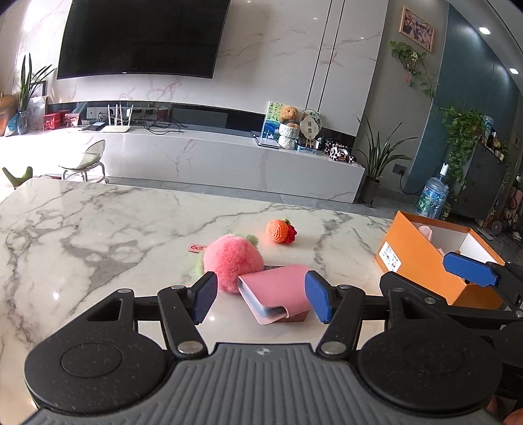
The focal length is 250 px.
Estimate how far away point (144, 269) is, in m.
0.325
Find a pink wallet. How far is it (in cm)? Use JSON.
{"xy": [278, 292], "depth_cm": 28.5}
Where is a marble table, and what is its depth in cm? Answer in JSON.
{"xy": [97, 229], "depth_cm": 37.2}
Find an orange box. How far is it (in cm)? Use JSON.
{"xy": [421, 265], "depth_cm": 34.1}
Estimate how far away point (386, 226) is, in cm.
64.2
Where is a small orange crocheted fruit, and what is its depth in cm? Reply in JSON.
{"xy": [278, 230], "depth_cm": 44.0}
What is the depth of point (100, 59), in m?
1.110
